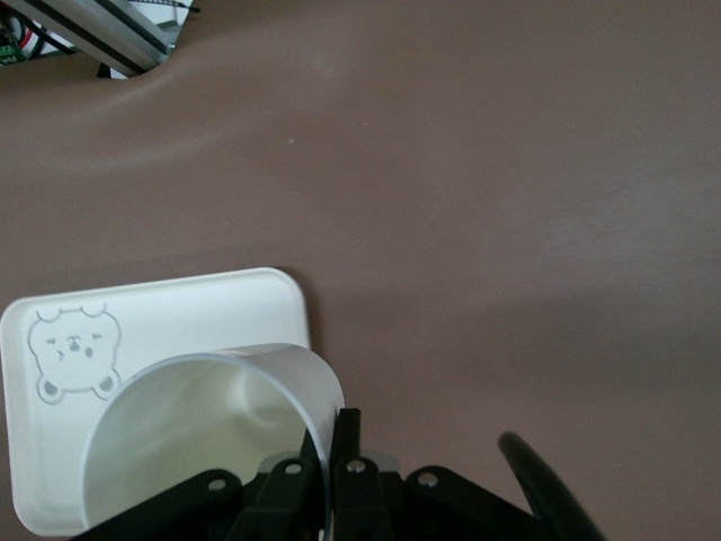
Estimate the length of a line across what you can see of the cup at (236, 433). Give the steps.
Real size ≈ 7.5 cm
Opposite edges: (88, 440), (332, 429)
Size in pixels = √((332 − 88)² + (440 − 429)²) = 244 px
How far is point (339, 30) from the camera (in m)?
0.360
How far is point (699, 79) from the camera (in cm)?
30.8
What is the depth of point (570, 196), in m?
0.324
